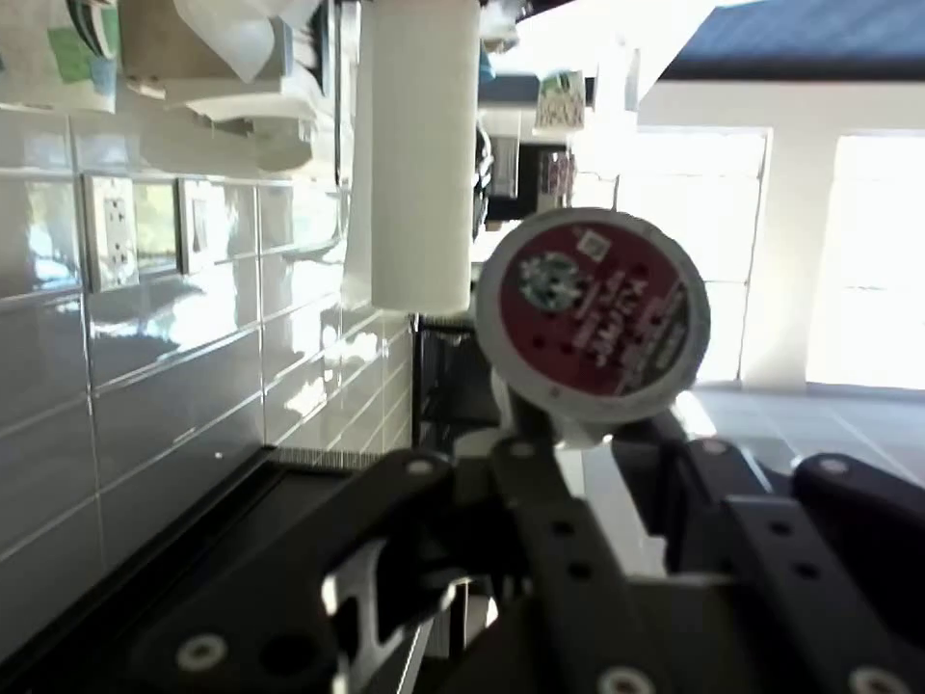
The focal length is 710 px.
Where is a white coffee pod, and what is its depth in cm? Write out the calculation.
Position in the image: (594, 404)
Endpoints: (513, 232), (674, 400)
Apparent size = sqrt((674 - 513)^2 + (400 - 232)^2) = 233 px
Real size: about 4.5 cm
Depth = focal length * real size / apparent size = 710 * 4.5 / 233 = 13.7 cm
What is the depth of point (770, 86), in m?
4.16
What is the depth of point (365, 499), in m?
0.11
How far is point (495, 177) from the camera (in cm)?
230.9
